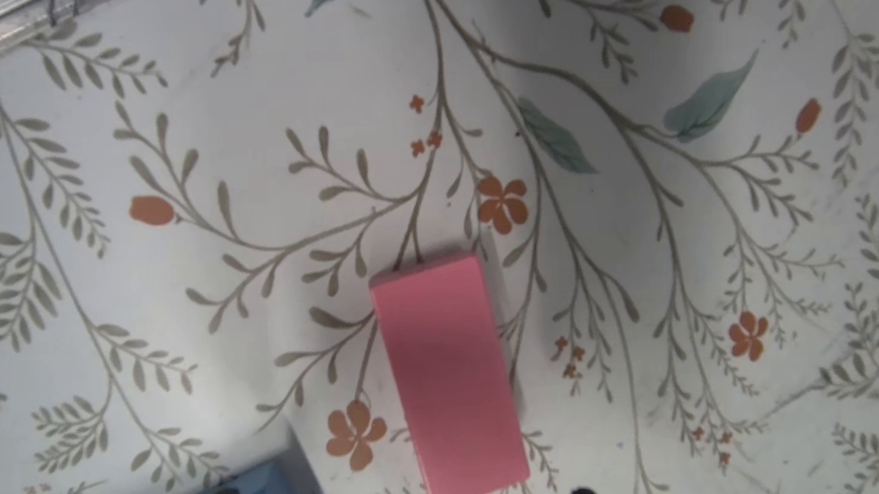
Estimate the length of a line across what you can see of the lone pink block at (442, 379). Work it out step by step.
Physical span ≈ 2.9 cm
Opposite edges: (398, 392), (507, 361)
Span in the image = √((507 − 398)² + (392 − 361)²) = 113 px
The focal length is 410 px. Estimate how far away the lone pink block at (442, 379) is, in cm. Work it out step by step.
Depth = focal length × physical span ÷ span in the image = 410 × 2.9 ÷ 113 = 10.5 cm
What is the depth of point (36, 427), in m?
0.111
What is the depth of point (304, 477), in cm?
12.1
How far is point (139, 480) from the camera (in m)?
0.116
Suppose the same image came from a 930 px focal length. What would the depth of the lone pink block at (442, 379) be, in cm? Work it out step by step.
Depth = focal length × physical span ÷ span in the image = 930 × 2.9 ÷ 113 = 23.9 cm
